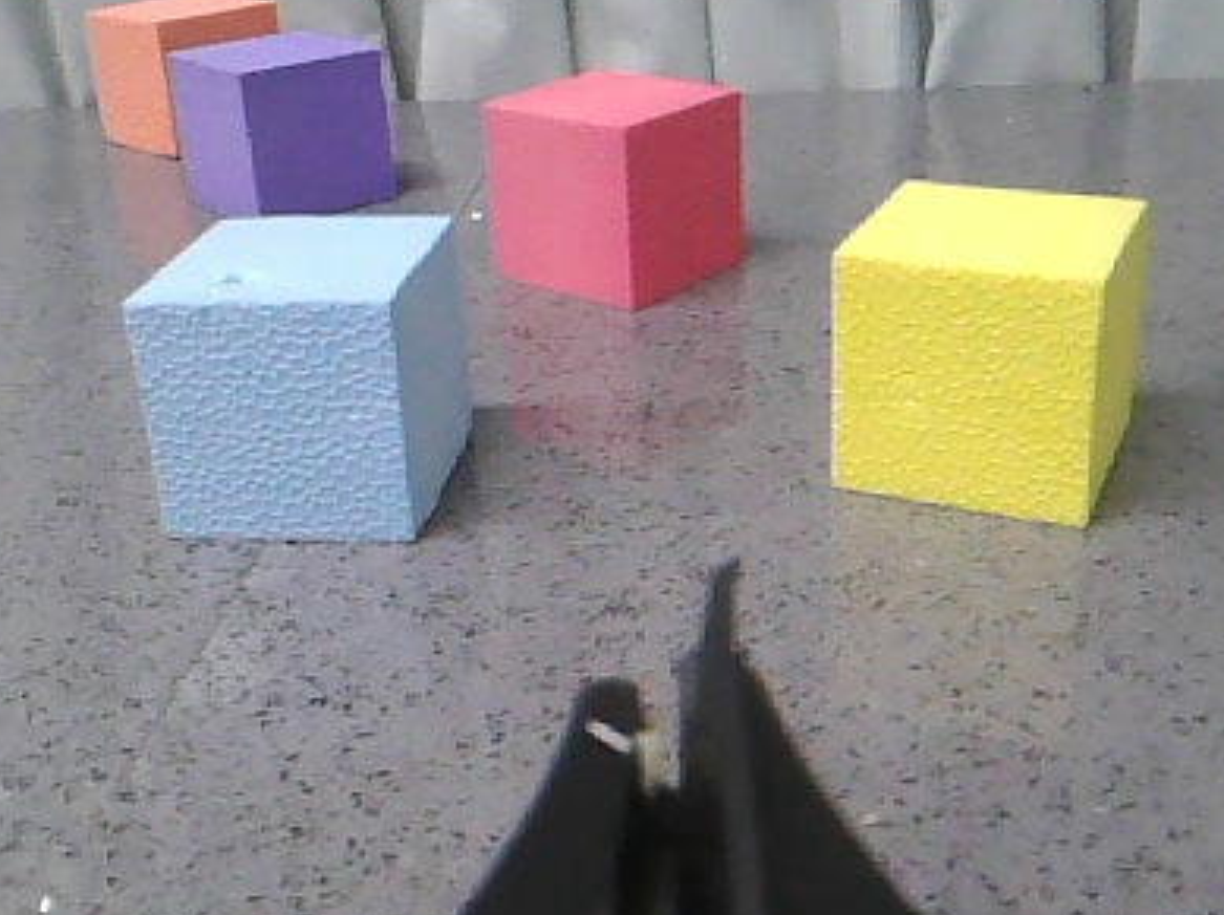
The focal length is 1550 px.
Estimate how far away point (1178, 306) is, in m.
0.473
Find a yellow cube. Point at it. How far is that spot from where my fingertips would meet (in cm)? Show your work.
Where the fingertips would meet: pixel (684, 794), depth ~ 11.7 cm
Yellow cube: pixel (986, 303), depth ~ 33.6 cm
Ahead = object depth - fingertip depth = 33.6 - 11.7 = 21.9 cm
Right of the fingertips ~ 7.1 cm
Down from the fingertips ~ -4.6 cm
Total distance = sqrt(ahead**2 + right**2 + down**2) = sqrt(21.9**2 + 7.1**2 + (-4.6)**2) = 23.5 cm
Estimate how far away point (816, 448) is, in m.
0.393
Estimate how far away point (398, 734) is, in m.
0.287
